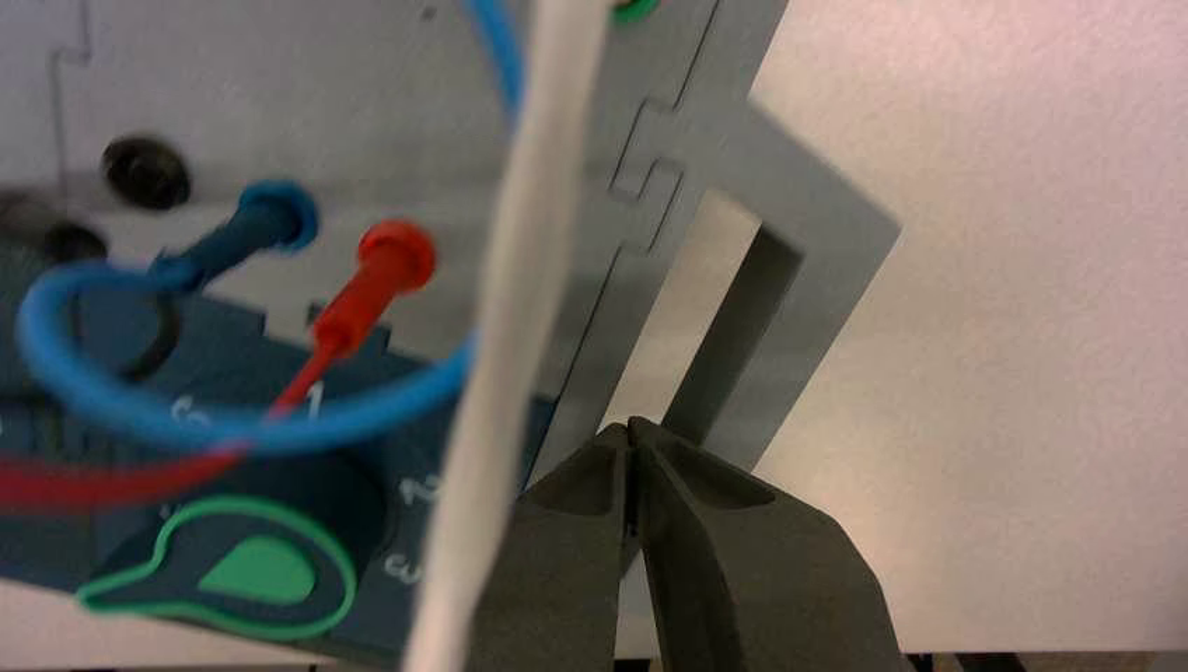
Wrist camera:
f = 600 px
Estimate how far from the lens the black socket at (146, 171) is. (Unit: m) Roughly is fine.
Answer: 0.12
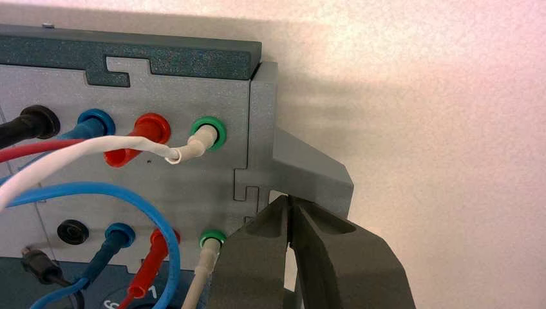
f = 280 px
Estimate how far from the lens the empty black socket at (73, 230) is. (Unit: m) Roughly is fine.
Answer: 0.14
